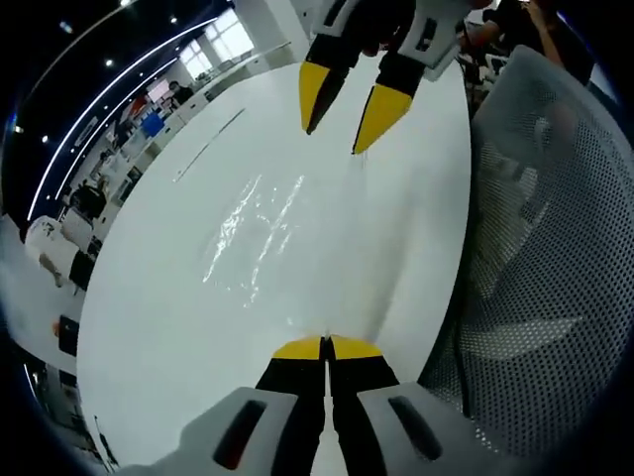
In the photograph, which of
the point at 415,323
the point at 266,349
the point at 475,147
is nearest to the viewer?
the point at 415,323

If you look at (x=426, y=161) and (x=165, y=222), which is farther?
(x=165, y=222)

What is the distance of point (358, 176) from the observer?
251mm

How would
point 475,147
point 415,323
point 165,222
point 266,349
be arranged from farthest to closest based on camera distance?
point 165,222 > point 475,147 > point 266,349 > point 415,323

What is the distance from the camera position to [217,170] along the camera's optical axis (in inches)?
15.52

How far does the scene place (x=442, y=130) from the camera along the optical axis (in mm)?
247

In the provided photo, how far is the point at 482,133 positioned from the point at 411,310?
252 mm

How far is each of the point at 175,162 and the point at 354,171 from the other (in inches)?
26.38

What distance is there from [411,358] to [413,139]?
270 millimetres

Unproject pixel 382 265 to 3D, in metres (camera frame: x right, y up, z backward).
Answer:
(0.056, -0.022, -0.190)

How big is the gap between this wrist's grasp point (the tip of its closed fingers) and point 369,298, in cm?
7.0

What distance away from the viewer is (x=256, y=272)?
0.762 feet

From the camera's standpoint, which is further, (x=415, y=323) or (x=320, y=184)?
(x=320, y=184)

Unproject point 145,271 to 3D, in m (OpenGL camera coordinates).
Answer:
(-0.388, -0.066, -0.334)

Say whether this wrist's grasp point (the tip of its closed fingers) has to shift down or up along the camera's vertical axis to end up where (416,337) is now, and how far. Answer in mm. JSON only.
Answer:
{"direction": "down", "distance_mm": 30}

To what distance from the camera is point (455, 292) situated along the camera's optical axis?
16.1 cm

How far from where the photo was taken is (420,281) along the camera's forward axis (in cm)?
17.1

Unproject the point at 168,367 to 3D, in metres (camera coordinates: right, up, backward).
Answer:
(-0.229, -0.187, -0.207)

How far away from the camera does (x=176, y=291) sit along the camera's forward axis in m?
0.267

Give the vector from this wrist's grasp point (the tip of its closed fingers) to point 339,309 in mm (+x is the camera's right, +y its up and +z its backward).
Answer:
(17, -12, -59)

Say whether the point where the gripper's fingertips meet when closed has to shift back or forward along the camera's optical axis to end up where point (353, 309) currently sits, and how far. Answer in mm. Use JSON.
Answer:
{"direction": "forward", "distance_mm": 55}

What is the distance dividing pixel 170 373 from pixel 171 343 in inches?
1.89

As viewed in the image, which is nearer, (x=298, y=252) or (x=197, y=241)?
(x=298, y=252)

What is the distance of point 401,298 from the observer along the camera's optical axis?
0.557 ft

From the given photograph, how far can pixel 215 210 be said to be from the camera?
32.0cm

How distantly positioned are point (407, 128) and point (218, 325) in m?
0.375

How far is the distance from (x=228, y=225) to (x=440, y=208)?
10.98 inches
